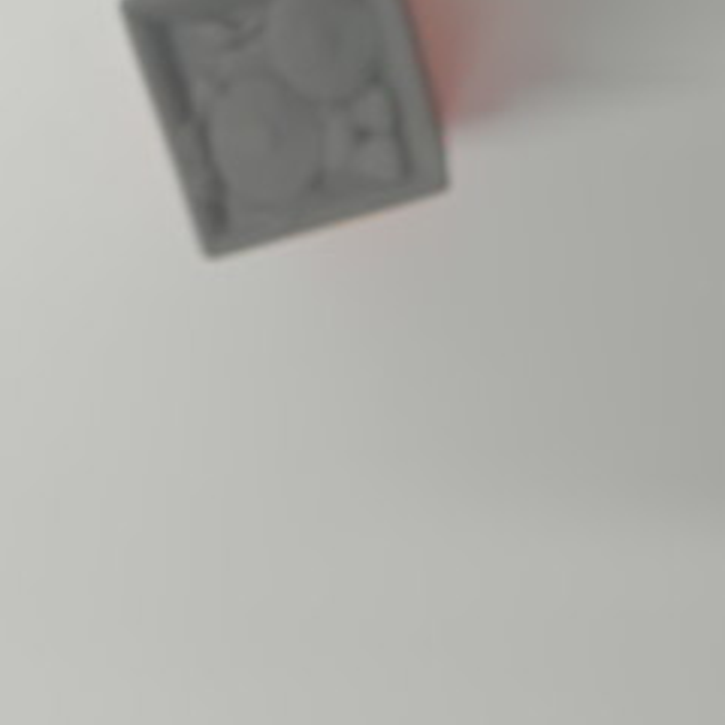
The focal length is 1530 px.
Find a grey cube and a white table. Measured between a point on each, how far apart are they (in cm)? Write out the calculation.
Grey cube: pixel (288, 86), depth ≈ 31.2 cm
White table: pixel (385, 560), depth ≈ 45.3 cm
Gap across the image ≈ 11.5 cm
Depth gap = 45.3 − 31.2 = 14.1 cm
Total distance = √(gap across the image² + depth gap²) = √(11.5² + 14.1²) = 18.2 cm
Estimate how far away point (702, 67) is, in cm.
40.9
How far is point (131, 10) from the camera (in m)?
0.304
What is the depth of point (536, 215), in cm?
42.1
